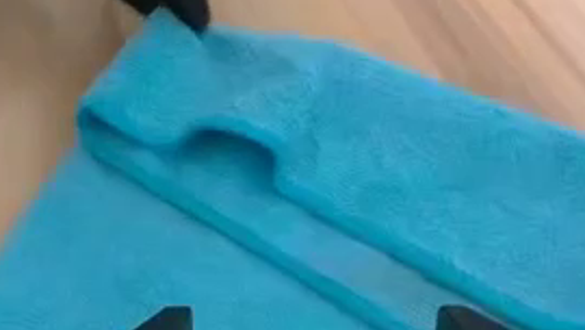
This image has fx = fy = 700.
- Report the depth value at the surface at (22,231). I need it in mm. Return JSON.
- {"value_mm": 223}
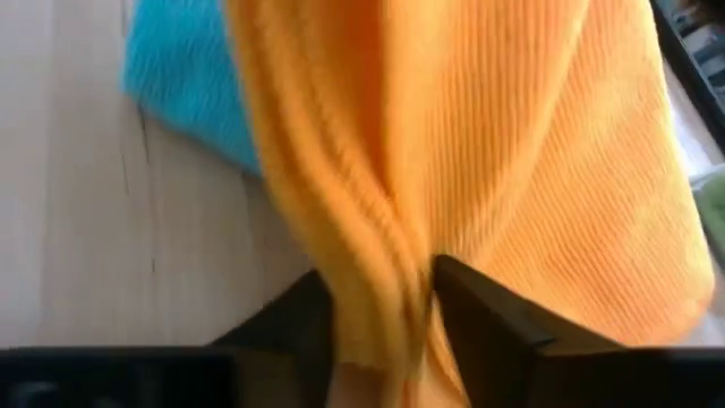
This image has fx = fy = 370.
- Report the depth value at the surface at (24,320). I need it in mm. Return JSON.
- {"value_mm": 72}
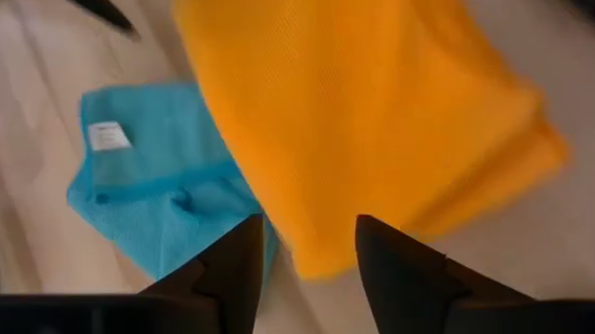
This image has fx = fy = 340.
- Report the depth value at the surface at (142,34). I need it in mm. Return JSON.
- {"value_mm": 278}
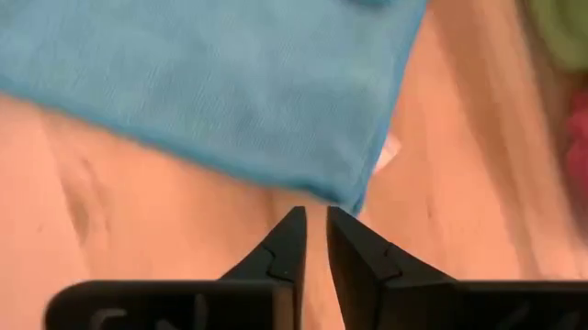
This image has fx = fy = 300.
- Report the depth value at the surface at (113,212). I need it in mm. Return JSON.
- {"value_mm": 139}
